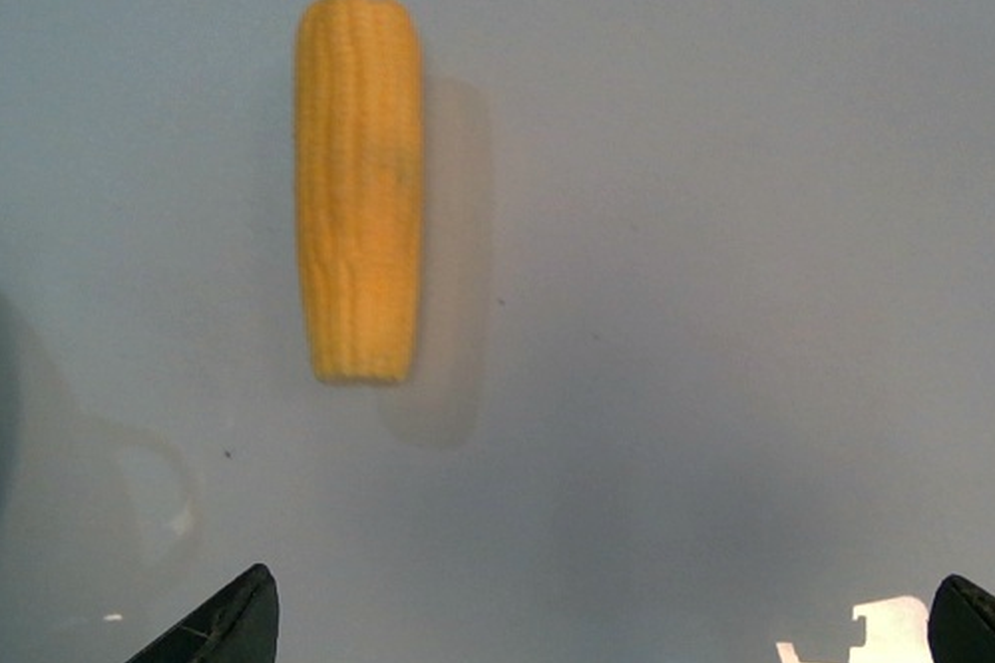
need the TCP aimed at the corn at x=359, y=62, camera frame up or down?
To be aimed dead at the corn, I should move in my camera view up.
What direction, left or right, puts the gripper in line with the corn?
The corn is positioned to the gripper's left.
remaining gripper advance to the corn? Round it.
The along-axis distance from the fingertips to the corn works out to 0.25 m.
